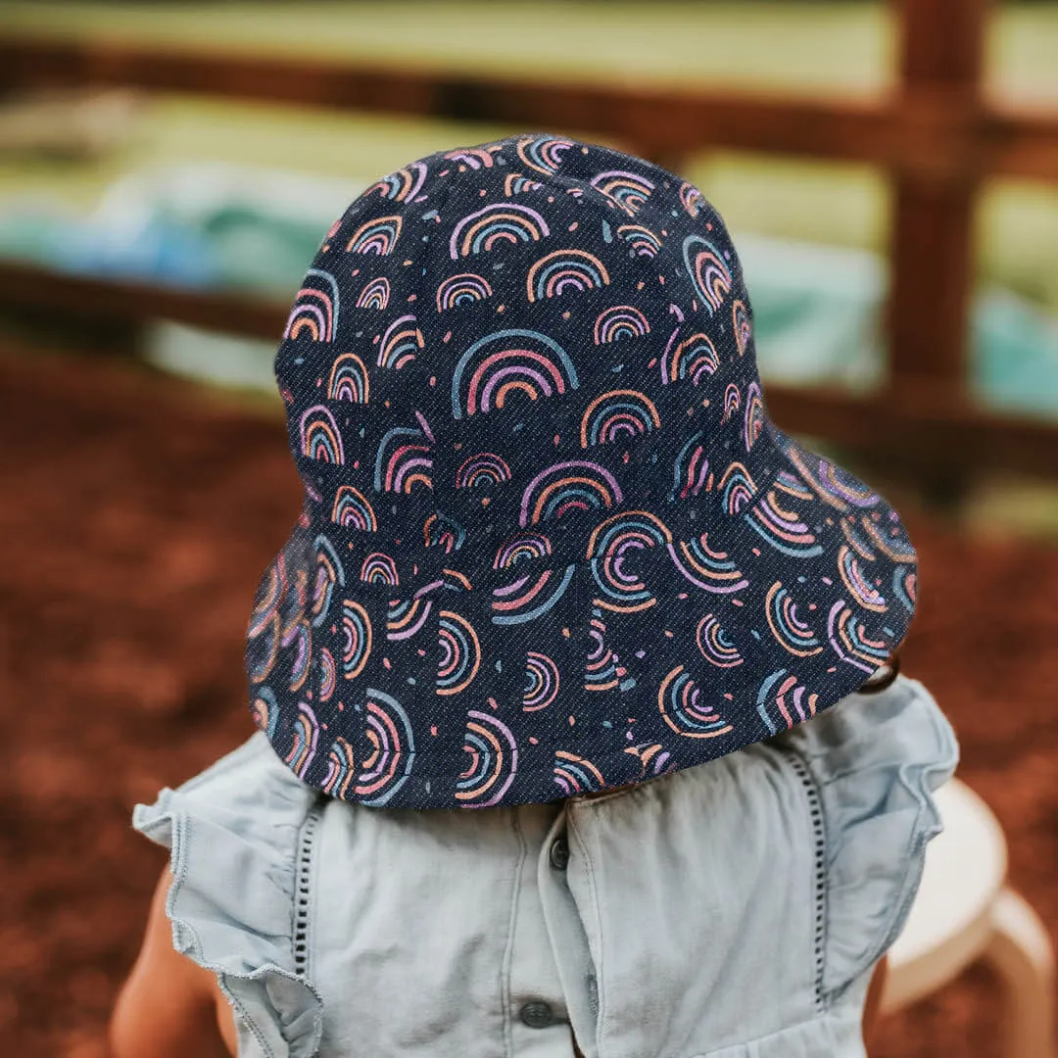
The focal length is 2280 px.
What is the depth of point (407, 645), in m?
0.832
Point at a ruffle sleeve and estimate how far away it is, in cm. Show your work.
Position in the image: (873, 816)
Opposite edges: (832, 1000), (901, 676)
Size in pixels = √((901 - 832)² + (1000 - 676)²) = 331 px
True size ≈ 13.0 cm
Distance from the camera = focal length × true size / size in pixels = 2280 × 13.0 / 331 = 89.5 cm
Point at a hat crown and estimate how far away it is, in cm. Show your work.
Position in the image: (521, 356)
Opposite edges: (280, 389), (750, 326)
Size in pixels = √((750 - 280)² + (389 - 326)²) = 474 px
True size ≈ 17.1 cm
Distance from the camera = focal length × true size / size in pixels = 2280 × 17.1 / 474 = 82.3 cm
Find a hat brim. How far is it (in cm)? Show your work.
Position in the image: (580, 649)
Opposite edges: (257, 717), (913, 580)
Size in pixels = √((913 - 257)² + (717 - 580)²) = 670 px
True size ≈ 24.4 cm
Distance from the camera = focal length × true size / size in pixels = 2280 × 24.4 / 670 = 83.0 cm
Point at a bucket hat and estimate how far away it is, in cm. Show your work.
Position in the image: (547, 500)
Opposite edges: (478, 150), (605, 785)
Size in pixels = √((605 - 478)² + (785 - 150)²) = 648 px
True size ≈ 23.5 cm
Distance from the camera = focal length × true size / size in pixels = 2280 × 23.5 / 648 = 82.7 cm
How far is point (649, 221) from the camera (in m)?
0.830
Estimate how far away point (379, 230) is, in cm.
83.6
